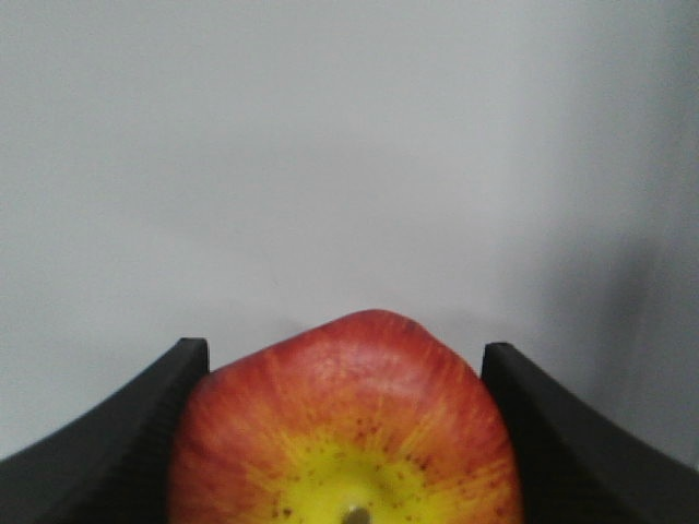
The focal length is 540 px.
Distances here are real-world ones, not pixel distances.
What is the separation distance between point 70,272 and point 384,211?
101 mm

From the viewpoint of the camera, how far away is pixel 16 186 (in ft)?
0.548

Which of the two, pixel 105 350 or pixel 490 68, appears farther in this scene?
pixel 105 350

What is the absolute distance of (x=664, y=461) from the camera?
75 millimetres

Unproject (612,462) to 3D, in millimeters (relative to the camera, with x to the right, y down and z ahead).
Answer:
(37, 31, 76)

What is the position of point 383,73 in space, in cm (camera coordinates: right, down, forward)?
(0.9, -4.7, 14.9)

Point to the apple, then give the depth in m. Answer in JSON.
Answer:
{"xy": [350, 427], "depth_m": 0.091}

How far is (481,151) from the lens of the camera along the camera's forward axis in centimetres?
15.1

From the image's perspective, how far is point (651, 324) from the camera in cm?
15.3

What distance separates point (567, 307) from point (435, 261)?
0.040 meters

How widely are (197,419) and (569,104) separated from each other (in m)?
0.122

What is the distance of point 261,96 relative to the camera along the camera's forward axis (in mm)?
154

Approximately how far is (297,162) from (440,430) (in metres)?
0.097

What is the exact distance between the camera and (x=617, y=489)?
6.6 centimetres

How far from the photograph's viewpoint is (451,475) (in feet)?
0.245

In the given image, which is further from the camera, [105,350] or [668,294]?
[105,350]

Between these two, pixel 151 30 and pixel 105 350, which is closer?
pixel 151 30

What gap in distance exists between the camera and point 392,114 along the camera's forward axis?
0.151 m
